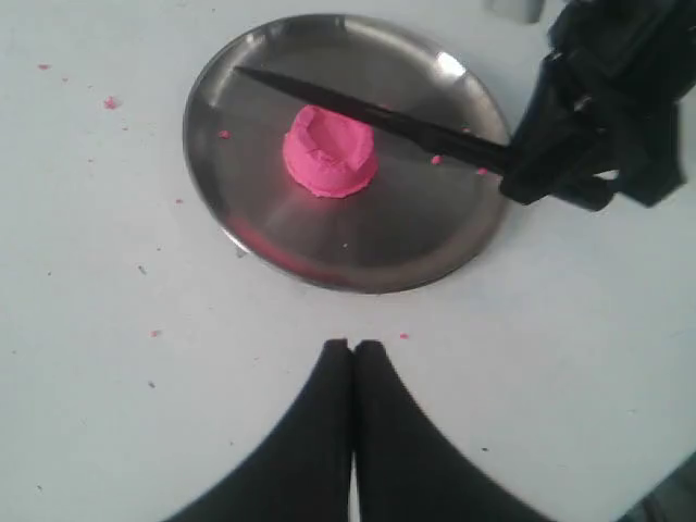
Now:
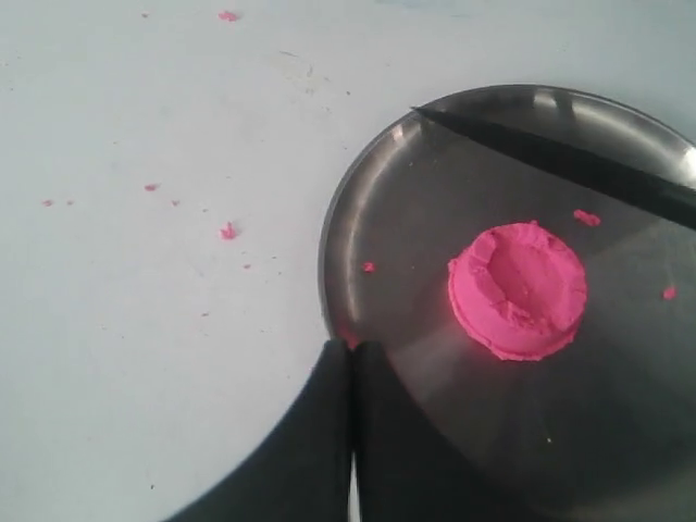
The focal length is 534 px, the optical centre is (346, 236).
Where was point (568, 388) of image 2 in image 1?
[361, 216]
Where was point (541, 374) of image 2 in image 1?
[343, 207]
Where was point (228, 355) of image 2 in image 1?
[110, 189]
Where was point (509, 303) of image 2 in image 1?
[319, 151]
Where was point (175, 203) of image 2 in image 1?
[65, 80]
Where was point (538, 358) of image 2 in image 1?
[342, 196]
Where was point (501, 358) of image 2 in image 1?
[317, 195]
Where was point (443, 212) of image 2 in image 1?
[284, 99]
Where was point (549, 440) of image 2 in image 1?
[344, 246]
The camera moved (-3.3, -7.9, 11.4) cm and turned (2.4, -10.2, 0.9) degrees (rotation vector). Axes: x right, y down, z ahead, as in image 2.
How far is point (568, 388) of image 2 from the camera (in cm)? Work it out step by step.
Match in image 1: (361, 216)
Lens distortion: small
Without the rotation = (361, 216) rotated by (-2.4, 10.2, -0.9) degrees = (457, 237)
Parallax in y = 237 - 388 = -151 px
Pixels from centre = 237 - 236 = 1 px
Depth = (focal length * move down - pixels from centre * move ahead) / parallax = (534 * (-7.9) - 1 * 11.4) / (-151) = (-4218.6 - 11.4) / (-151) = -4230 / (-151) = 28.0 cm
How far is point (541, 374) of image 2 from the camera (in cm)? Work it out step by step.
Match in image 1: (343, 207)
Lens distortion: small
Without the rotation = (343, 207) rotated by (-2.4, 10.2, -0.9) degrees = (439, 228)
Parallax in y = 228 - 374 = -146 px
Pixels from centre = 228 - 236 = -8 px
Depth = (focal length * move down - pixels from centre * move ahead) / parallax = (534 * (-7.9) - (-8) * 11.4) / (-146) = (-4218.6 - (-91.2)) / (-146) = -4127.4 / (-146) = 28.3 cm
